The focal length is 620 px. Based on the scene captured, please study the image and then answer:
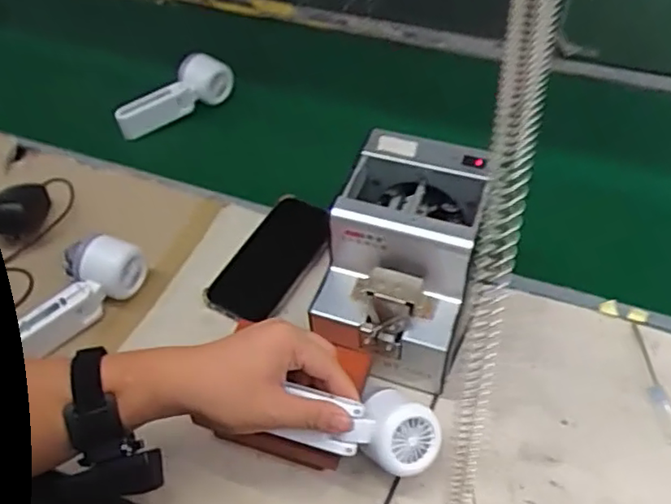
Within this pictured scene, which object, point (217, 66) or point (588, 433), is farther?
point (217, 66)

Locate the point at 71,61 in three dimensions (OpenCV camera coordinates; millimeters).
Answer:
(-443, -319, 1047)

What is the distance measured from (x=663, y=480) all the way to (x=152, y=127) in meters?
0.76

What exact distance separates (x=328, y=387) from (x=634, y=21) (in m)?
0.99

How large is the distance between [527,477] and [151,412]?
0.31 meters

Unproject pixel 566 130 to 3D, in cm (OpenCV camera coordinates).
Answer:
(37.0, -19.4, 100.0)

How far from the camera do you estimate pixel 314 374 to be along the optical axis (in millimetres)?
492

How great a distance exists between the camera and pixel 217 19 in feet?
4.15

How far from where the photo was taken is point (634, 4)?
1.14 meters

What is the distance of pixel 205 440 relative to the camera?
0.56 meters

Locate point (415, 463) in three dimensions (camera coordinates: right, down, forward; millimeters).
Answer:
(63, 166, 491)

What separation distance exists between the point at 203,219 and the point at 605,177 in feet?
1.59

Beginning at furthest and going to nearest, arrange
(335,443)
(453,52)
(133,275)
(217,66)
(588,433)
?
(453,52)
(217,66)
(133,275)
(588,433)
(335,443)

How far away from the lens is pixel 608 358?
58.7 centimetres

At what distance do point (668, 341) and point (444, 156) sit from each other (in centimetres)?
27.9

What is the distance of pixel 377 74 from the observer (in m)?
1.17

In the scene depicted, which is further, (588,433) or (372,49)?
(372,49)

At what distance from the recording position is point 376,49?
1.13 metres

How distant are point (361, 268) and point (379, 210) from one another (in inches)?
2.37

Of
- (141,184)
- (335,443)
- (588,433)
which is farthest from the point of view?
(141,184)

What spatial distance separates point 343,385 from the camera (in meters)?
0.50

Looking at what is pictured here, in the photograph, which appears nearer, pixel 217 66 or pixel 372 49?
pixel 217 66

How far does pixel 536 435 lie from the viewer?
540 millimetres
